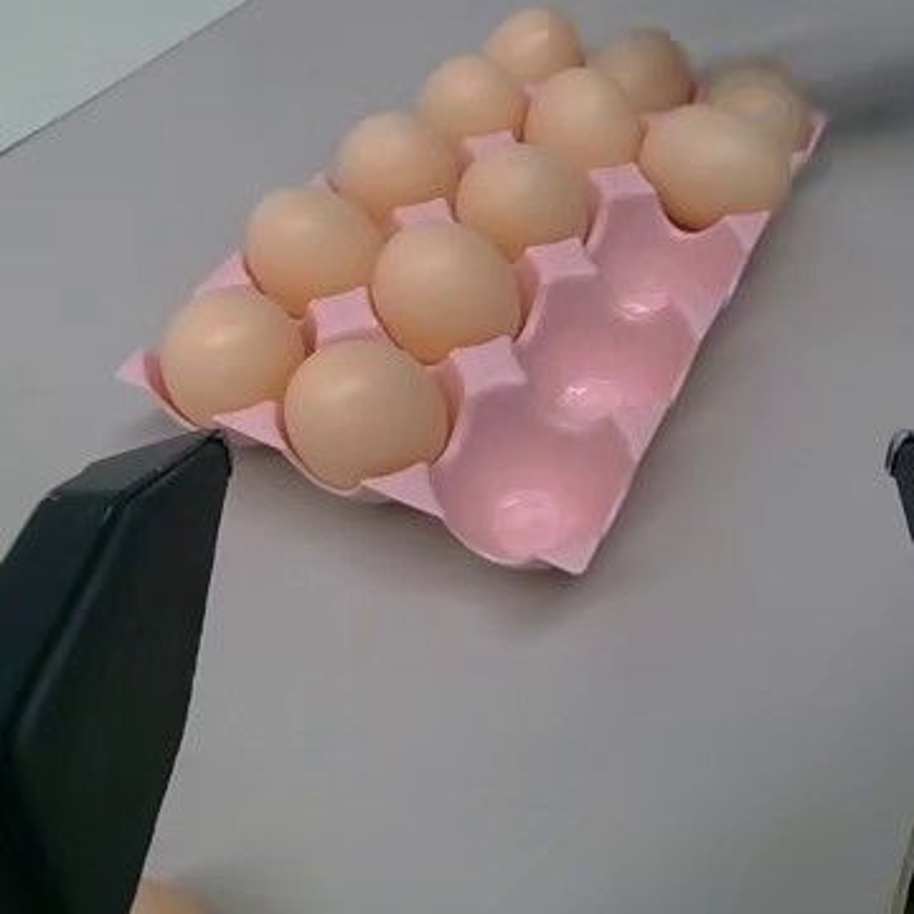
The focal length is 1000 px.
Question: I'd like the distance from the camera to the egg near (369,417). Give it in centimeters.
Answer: Approximately 23.6 cm.

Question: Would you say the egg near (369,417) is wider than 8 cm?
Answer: No.

